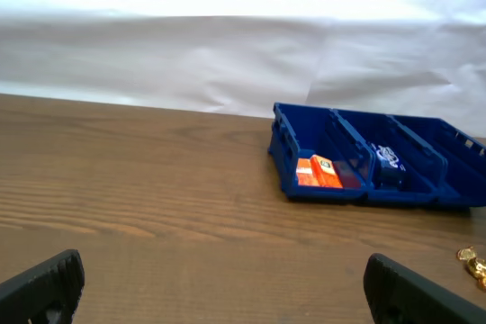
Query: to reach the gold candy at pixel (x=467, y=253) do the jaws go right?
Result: Yes.
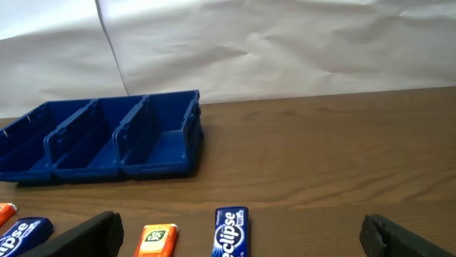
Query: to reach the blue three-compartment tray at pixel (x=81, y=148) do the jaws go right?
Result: No.
